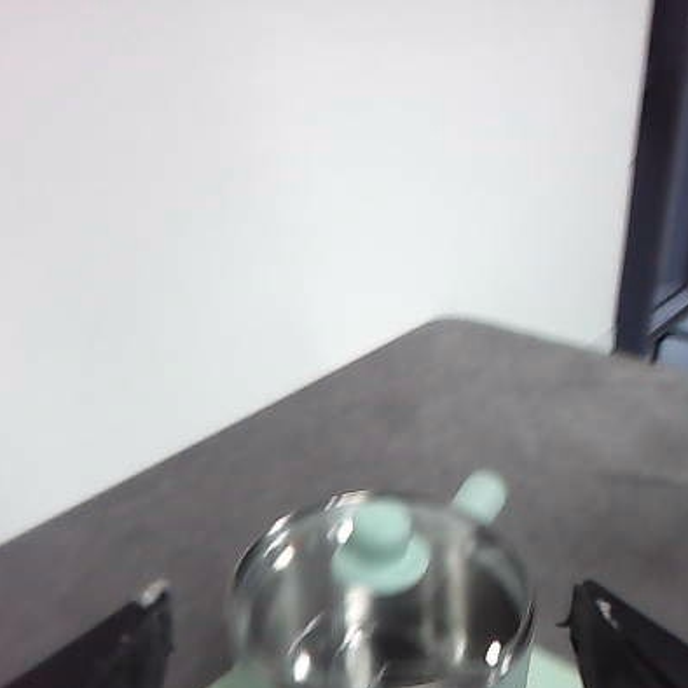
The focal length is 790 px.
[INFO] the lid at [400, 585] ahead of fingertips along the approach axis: 23 centimetres.
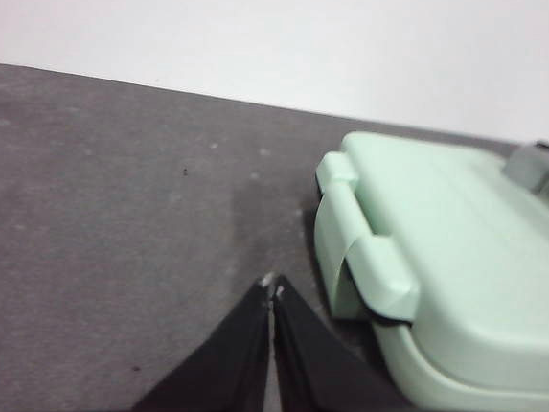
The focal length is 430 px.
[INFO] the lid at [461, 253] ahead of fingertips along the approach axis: 12 centimetres.
